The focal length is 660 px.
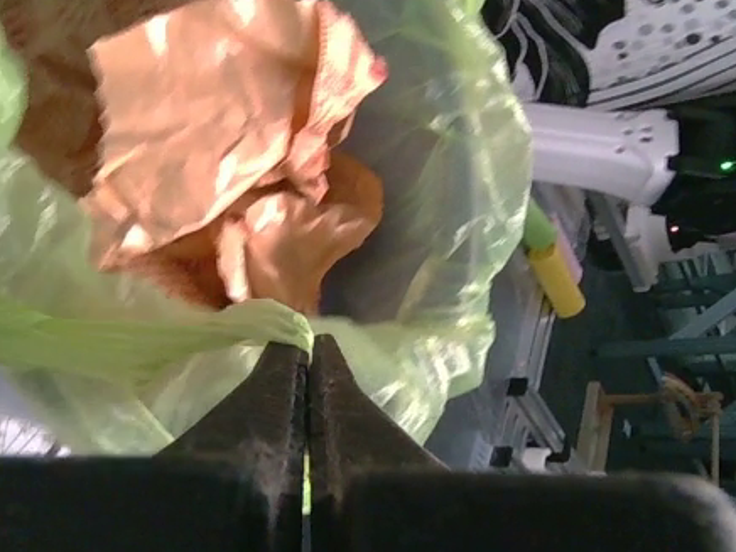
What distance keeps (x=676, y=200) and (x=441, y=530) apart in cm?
75.6

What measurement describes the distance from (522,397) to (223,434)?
91.5 centimetres

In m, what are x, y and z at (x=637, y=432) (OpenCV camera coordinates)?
(1.718, 1.006, 4.346)

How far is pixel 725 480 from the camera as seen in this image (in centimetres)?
427.0

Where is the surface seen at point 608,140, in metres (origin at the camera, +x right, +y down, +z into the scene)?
(0.240, -0.136, 0.675)

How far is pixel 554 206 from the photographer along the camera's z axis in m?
1.09

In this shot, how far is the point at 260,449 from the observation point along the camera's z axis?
0.08 meters

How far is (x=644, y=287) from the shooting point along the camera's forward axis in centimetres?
155.8

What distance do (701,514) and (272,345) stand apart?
0.10 meters

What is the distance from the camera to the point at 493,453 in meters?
0.89

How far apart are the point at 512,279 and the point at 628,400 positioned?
3396 millimetres

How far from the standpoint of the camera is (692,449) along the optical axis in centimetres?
423.8

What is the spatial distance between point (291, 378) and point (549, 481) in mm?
75

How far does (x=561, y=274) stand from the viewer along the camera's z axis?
1.08m

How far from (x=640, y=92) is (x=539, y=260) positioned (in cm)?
31.9

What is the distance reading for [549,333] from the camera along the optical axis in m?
1.11

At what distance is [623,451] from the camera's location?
4.22m

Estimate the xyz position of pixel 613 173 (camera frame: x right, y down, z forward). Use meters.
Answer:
(0.250, -0.106, 0.689)
